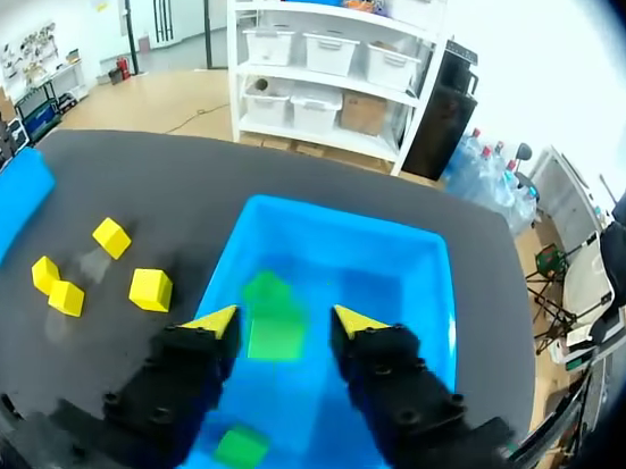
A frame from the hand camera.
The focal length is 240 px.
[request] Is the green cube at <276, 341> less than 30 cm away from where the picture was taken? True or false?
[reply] True.
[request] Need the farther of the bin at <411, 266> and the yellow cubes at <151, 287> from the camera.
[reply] The bin.
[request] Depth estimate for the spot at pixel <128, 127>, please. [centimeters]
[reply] Roughly 150.9 cm.
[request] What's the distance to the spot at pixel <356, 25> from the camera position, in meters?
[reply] Roughly 1.095 m.
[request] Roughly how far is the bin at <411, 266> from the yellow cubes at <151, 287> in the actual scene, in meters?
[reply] Roughly 0.235 m.
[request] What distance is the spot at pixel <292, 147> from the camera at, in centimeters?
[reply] Roughly 146.4 cm.
